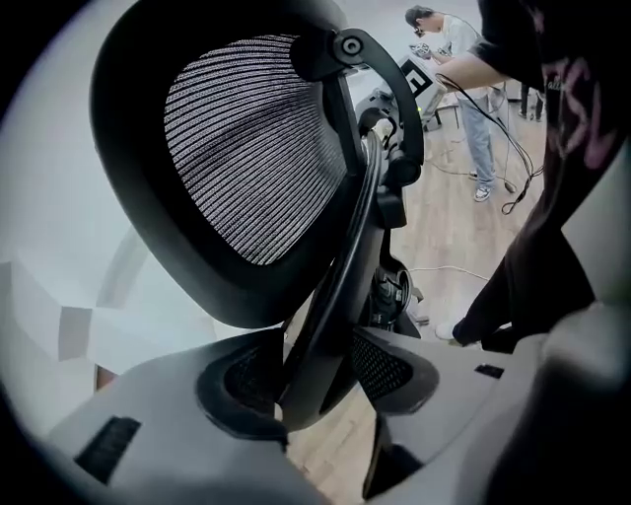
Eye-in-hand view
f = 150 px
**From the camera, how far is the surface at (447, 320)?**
The depth is 68.7 centimeters.

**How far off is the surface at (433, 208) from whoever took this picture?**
The camera is 113.5 centimeters from the surface at (433, 208).

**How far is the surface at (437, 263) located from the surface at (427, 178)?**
Estimated: 109.4 centimeters.

